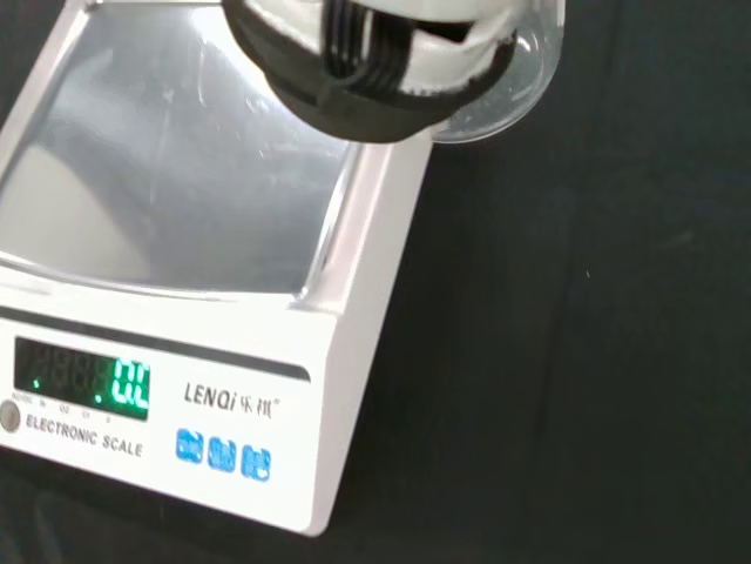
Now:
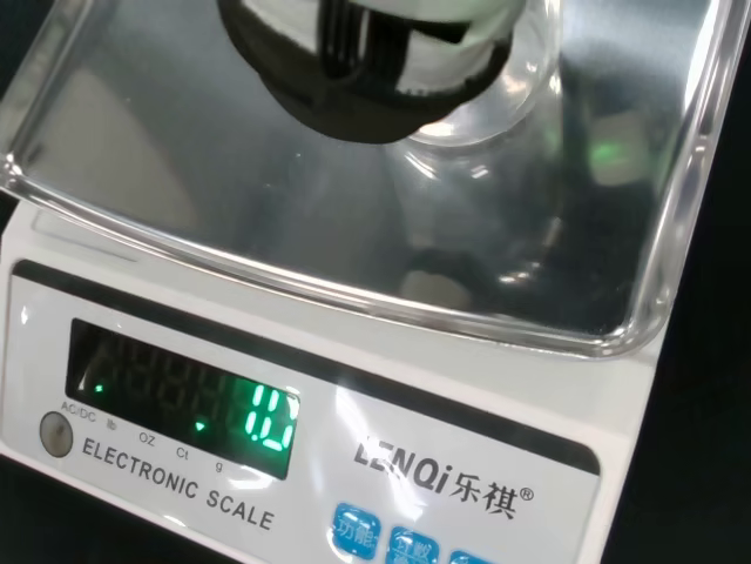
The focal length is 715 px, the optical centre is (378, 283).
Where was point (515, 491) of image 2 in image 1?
[271, 401]
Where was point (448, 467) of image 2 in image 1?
[235, 393]
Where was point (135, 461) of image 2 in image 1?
[58, 425]
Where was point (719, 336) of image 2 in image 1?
[430, 309]
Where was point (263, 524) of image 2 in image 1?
[137, 453]
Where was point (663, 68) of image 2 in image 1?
[336, 149]
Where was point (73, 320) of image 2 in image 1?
[16, 338]
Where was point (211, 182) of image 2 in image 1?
[89, 239]
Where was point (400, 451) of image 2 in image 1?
[208, 389]
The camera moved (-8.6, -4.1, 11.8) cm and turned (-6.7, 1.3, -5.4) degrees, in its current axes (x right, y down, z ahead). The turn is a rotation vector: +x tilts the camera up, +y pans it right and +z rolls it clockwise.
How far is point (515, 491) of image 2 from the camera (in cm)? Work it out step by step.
In image 1: (271, 401)
Lens distortion: small
With the camera's turn undone = (271, 401) rotated by (6.7, -1.3, 5.4) degrees = (249, 306)
Shift in x = 249 − 515 = -266 px
Pixels from centre = 249 − 378 = -129 px
Depth = (focal length × move right − pixels from centre × move ahead) ÷ shift = (715 × (-8.6) − (-129) × 11.8) ÷ (-266) = (-6149 − (-1522.2)) ÷ (-266) = -4626.8 ÷ (-266) = 17.4 cm
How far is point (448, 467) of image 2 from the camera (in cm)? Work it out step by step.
In image 1: (235, 393)
Lens distortion: small
With the camera's turn undone = (235, 393) rotated by (6.7, -1.3, 5.4) degrees = (214, 294)
Shift in x = 214 − 448 = -234 px
Pixels from centre = 214 − 378 = -164 px
Depth = (focal length × move right − pixels from centre × move ahead) ÷ shift = (715 × (-8.6) − (-164) × 11.8) ÷ (-234) = (-6149 − (-1935.2)) ÷ (-234) = -4213.8 ÷ (-234) = 18.0 cm
